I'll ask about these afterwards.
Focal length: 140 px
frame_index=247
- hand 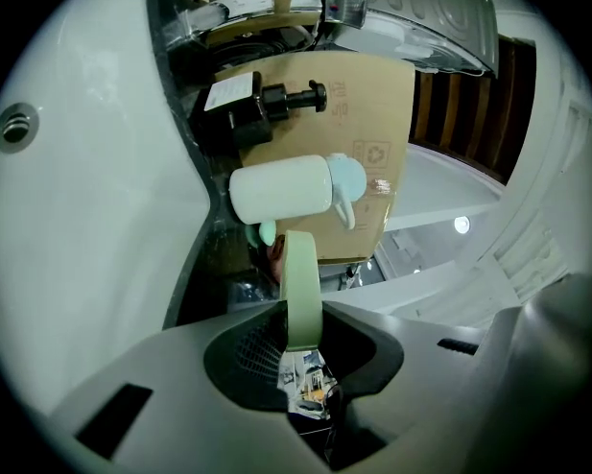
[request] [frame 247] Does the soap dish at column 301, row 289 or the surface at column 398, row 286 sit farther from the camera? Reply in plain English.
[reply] The surface at column 398, row 286 is deeper.
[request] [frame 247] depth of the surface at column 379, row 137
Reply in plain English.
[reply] The camera is 20.1 centimeters from the surface at column 379, row 137.
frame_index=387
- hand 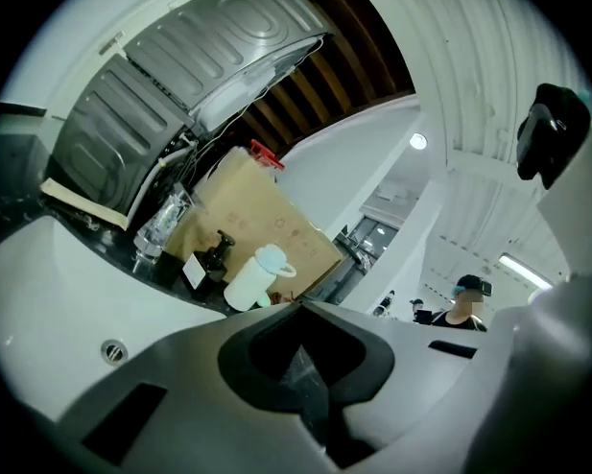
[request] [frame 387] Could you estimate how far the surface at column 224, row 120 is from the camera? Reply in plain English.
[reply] That's 59.7 centimeters.
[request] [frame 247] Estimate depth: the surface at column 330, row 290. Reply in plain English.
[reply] About 161.8 centimeters from the camera.
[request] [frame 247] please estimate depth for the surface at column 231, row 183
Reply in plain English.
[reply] It's about 18.0 centimeters away.
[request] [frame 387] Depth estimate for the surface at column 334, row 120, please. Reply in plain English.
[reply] Looks like 136.2 centimeters.
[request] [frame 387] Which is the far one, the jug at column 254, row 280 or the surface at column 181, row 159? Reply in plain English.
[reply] The surface at column 181, row 159 is more distant.
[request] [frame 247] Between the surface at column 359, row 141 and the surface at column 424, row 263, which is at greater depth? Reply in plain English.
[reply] My answer is the surface at column 424, row 263.
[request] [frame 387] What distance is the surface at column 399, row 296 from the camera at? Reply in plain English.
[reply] Close to 391.9 centimeters.
